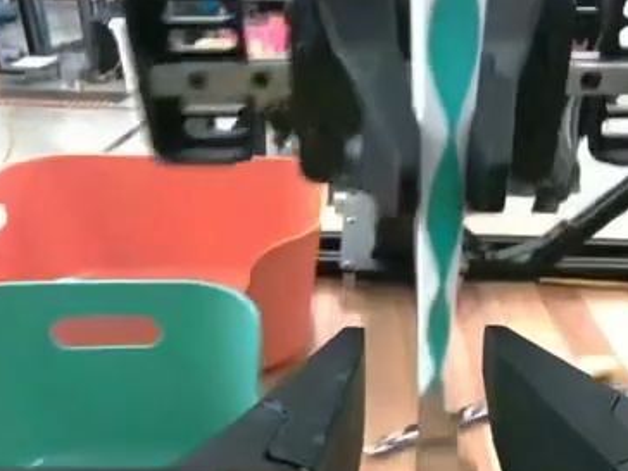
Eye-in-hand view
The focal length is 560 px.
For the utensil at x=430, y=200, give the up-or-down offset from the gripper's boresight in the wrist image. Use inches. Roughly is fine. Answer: Up by 1 inch.
